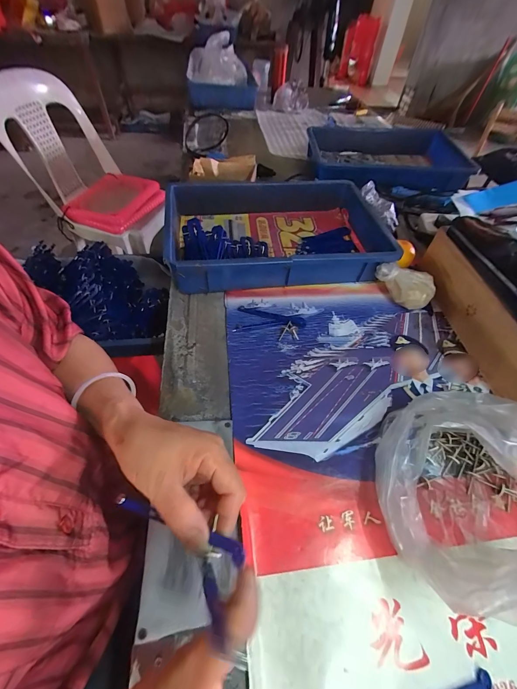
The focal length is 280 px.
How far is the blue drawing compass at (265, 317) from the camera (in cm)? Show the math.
Endpoints: (234, 326), (306, 323)
Real size: about 12.3 cm
Apparent size = sqrt((306 - 234)^2 + (326 - 323)^2) = 72 px
Distance = focal length * real size / apparent size = 280 * 12.3 / 72 = 47.8 cm
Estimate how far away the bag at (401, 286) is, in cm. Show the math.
Endpoints: (375, 276), (434, 294)
Real size: about 11.7 cm
Apparent size = sqrt((434 - 375)^2 + (294 - 276)^2) = 62 px
Distance = focal length * real size / apparent size = 280 * 11.7 / 62 = 52.8 cm
